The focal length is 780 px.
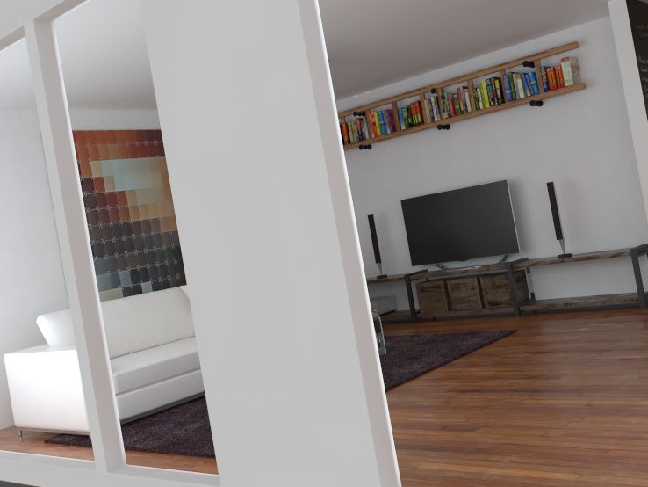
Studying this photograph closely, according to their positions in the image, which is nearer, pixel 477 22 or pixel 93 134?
pixel 477 22

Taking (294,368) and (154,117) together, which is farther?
(154,117)

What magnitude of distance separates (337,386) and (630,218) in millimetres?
5033

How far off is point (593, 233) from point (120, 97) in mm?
4352

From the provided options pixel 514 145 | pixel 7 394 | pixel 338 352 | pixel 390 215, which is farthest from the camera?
pixel 390 215

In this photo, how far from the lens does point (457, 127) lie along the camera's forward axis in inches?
307

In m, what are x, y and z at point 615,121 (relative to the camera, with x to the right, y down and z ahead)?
(2.55, -1.06, 6.80)

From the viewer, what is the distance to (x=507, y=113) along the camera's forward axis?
7.45 m

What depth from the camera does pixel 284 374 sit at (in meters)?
2.75

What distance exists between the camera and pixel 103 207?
691 cm

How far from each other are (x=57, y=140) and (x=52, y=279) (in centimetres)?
320

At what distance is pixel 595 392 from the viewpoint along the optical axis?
13.6ft

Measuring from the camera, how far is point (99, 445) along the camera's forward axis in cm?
356

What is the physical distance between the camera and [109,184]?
699 centimetres

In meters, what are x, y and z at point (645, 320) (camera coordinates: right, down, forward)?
(2.44, 0.58, 5.97)

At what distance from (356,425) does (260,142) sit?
3.30 feet

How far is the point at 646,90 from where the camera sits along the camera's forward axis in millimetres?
6172

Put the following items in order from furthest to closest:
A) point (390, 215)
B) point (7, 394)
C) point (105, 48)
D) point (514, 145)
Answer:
point (390, 215)
point (514, 145)
point (7, 394)
point (105, 48)

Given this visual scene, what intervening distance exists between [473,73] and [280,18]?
5209 millimetres

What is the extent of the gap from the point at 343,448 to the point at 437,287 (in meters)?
5.29

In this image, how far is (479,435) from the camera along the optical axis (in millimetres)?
3725

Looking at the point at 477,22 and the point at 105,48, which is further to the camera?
the point at 477,22

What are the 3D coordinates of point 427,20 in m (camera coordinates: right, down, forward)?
(0.77, -1.67, 5.80)
